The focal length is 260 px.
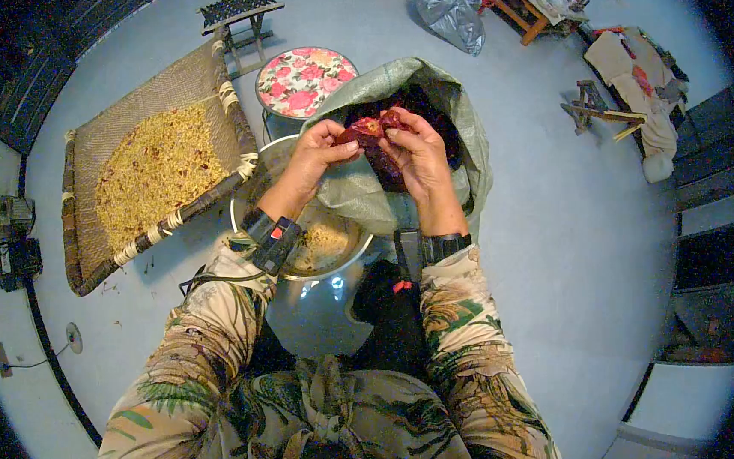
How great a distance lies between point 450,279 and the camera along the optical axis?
0.323m

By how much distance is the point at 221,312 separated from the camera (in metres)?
0.267

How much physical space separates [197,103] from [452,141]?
2.044 feet

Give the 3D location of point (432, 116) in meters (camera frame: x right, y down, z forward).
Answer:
(0.137, -0.238, 0.506)

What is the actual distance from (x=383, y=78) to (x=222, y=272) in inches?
16.03

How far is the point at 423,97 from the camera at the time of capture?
0.473 meters

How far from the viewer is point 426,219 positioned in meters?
0.341

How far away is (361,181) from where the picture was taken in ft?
1.657

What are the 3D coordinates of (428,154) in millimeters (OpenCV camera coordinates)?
(77, -95, 315)

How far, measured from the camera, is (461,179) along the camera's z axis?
22.15 inches

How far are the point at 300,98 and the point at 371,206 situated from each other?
37.5cm

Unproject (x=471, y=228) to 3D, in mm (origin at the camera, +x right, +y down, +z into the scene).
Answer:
(337, -3, 805)

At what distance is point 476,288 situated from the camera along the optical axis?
31.5 cm

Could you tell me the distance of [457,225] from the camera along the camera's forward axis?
32.7 cm

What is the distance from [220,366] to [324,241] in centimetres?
60.5

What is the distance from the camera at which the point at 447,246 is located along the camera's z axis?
32.8 cm
